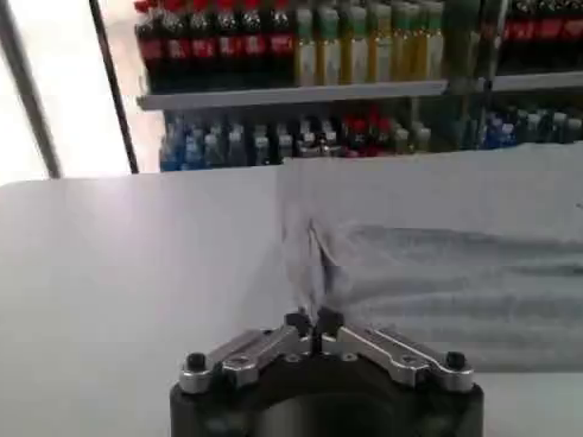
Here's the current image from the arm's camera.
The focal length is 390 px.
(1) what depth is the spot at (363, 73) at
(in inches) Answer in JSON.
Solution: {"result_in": 44.6}
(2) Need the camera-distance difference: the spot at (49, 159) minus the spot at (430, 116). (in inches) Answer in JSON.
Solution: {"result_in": 20.9}
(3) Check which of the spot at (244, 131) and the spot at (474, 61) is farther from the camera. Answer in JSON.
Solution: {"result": "spot at (244, 131)"}
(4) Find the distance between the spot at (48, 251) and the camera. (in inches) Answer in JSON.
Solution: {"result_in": 12.1}
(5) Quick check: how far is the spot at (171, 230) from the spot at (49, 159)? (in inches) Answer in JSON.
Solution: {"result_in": 71.9}
